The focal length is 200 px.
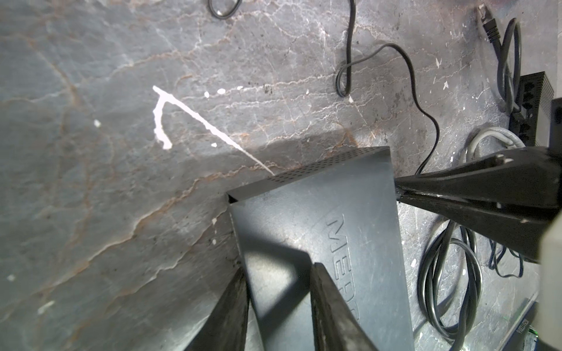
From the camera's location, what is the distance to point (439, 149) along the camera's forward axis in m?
0.198

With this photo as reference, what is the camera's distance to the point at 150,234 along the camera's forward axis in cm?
8.6

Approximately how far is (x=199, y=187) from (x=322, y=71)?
0.325ft

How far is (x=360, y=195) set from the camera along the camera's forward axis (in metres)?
0.109

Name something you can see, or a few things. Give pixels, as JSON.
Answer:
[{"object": "switch", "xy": [334, 198]}]

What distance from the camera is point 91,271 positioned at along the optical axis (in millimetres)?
77

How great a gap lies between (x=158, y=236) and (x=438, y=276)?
228 millimetres

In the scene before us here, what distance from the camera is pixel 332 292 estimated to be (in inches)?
2.83

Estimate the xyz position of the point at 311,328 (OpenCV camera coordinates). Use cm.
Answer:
(1.5, 7.3, 9.5)

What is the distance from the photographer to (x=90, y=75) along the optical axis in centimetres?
7.5

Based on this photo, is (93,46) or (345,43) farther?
(345,43)

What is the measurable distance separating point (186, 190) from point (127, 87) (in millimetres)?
46

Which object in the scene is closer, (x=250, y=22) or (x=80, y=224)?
(x=80, y=224)

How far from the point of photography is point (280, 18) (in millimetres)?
112

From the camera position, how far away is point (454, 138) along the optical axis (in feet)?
0.698

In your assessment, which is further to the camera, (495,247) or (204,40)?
(495,247)

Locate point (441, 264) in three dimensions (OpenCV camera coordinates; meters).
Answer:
(0.147, 0.084, 0.179)

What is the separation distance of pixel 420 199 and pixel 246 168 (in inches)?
4.86
